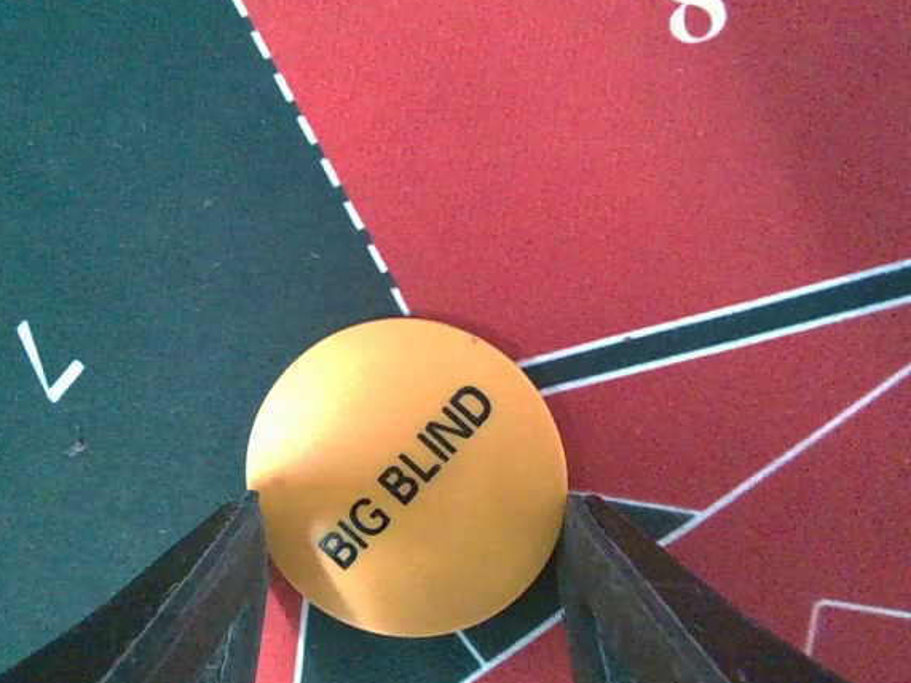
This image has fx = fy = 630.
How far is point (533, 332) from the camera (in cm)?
9.5
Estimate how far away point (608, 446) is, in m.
0.094
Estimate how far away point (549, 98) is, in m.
0.093
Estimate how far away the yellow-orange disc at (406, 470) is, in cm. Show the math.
Real span ~ 4.6 cm
Edges: (360, 324), (457, 630)
Apparent span = sqrt((457 - 360)**2 + (630 - 324)**2) = 321 px
Depth = focal length * real span / apparent span = 630 * 4.6 / 321 = 9.0 cm
